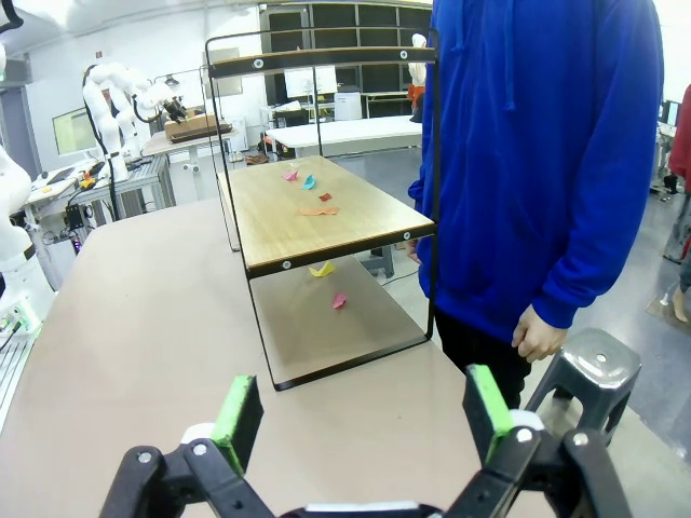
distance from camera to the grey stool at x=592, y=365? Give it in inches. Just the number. 37.0
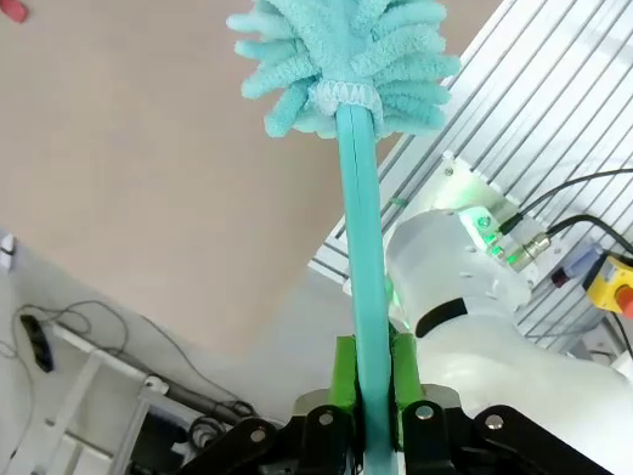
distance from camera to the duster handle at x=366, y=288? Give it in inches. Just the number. 4.6
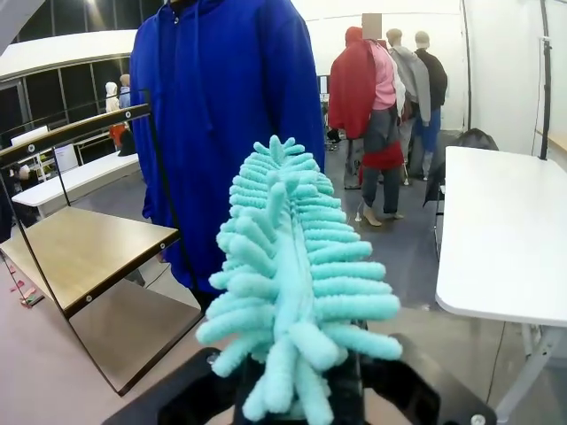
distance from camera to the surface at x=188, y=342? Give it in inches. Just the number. 18.0
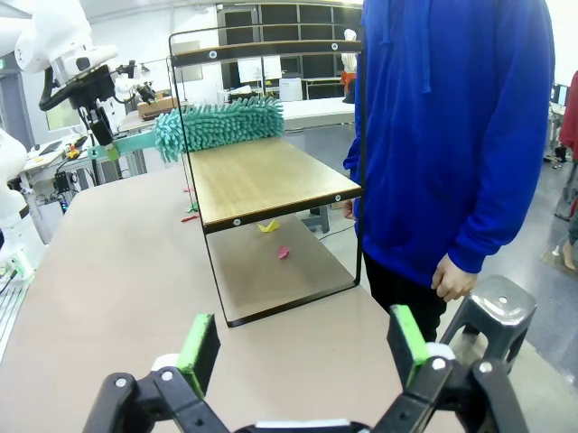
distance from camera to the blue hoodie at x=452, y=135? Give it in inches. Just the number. 16.9
